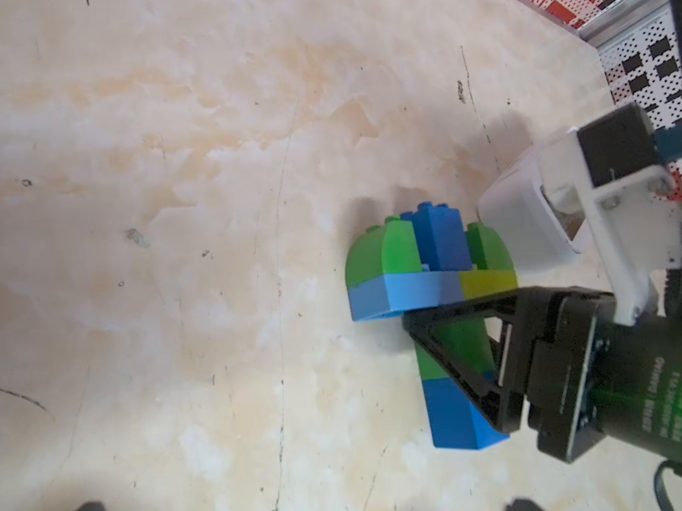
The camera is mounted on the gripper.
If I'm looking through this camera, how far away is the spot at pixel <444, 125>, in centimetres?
Roughly 36.9cm.
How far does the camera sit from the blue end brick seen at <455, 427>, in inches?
Roughly 10.1in.
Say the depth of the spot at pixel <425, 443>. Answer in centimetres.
Roughly 26.0cm.
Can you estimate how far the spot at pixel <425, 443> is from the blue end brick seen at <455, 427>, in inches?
Roughly 0.8in.
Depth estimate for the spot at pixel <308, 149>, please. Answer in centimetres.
Roughly 26.7cm.
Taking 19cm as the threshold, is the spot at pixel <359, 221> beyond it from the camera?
Yes.
